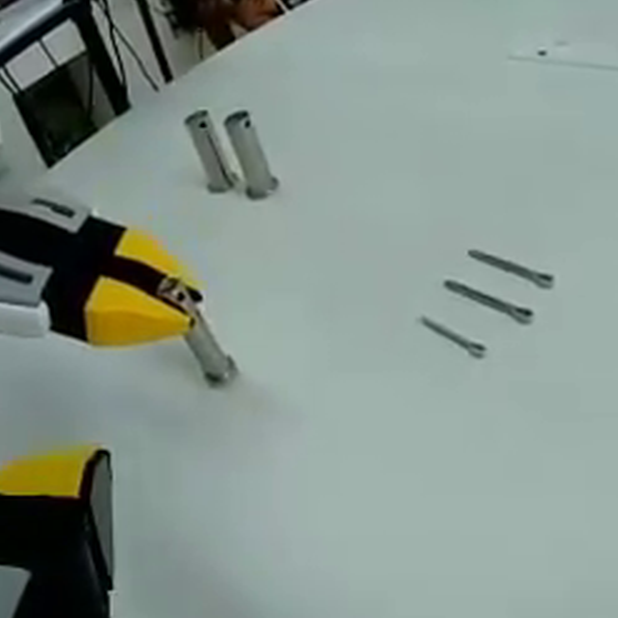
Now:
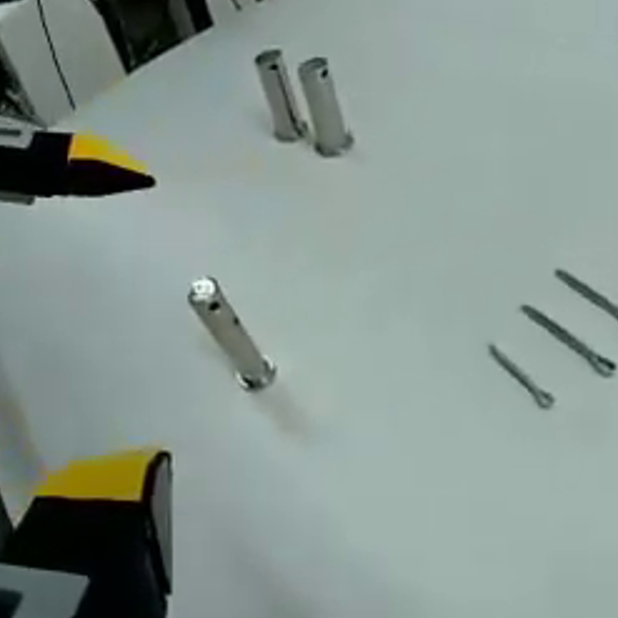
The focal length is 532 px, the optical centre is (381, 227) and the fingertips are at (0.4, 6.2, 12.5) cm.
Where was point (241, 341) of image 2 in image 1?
[203, 339]
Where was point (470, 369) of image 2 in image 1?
[406, 339]
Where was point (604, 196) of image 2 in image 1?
[505, 188]
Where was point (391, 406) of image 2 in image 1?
[343, 379]
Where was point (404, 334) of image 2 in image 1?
[345, 321]
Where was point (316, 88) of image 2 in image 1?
[242, 139]
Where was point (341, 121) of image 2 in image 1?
[266, 166]
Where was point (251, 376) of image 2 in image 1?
[214, 372]
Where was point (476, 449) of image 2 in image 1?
[423, 399]
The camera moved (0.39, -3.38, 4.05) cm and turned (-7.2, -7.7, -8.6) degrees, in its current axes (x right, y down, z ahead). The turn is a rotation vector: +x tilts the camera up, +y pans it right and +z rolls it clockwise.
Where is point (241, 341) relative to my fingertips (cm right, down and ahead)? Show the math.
Match in image 1: (203, 339)
Lens distortion: small
With the camera's turn undone = (203, 339) rotated by (7.2, 7.7, 8.6) degrees = (272, 247)
Shift in y = 247 - 341 = -94 px
Pixels from centre = 247 - 227 = 20 px
Depth = (focal length * move down - pixels from centre * move ahead) / shift = (532 * (-3.38) - 20 * 4.05) / (-94) = (-1798.16 - 81) / (-94) = -1879.16 / (-94) = 20.0 cm
Right of the camera ≈ -5.5 cm
Down from the camera ≈ 4.5 cm
Offset = (right, down, depth) - fingertips = (-5.5, 4.5, 20.0) - (0.4, 6.2, 12.5) = (-5.9, -1.7, 7.5) cm
Would closing now pinch that exact spot? no
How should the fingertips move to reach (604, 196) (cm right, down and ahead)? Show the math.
Match in image 1: (505, 188)
Lens distortion: noticeable, but triangulation still works here
With the camera's turn undone = (505, 188) rotated by (7.2, 7.7, 8.6) degrees = (596, 143)
Shift in y = 143 - 196 = -53 px
Pixels from centre = 143 - 227 = -84 px
Depth = (focal length * move down - pixels from centre * move ahead) / shift = (532 * (-3.38) - (-84) * 4.05) / (-53) = (-1798.16 - (-340.2)) / (-53) = -1457.96 / (-53) = 27.5 cm
Right of the camera ≈ 12.3 cm
Down from the camera ≈ -1.7 cm
Offset = (right, down, depth) - fingertips = (12.3, -1.7, 27.5) - (0.4, 6.2, 12.5) = (11.9, -7.9, 15.0) cm
Would closing now pinch that exact spot? no
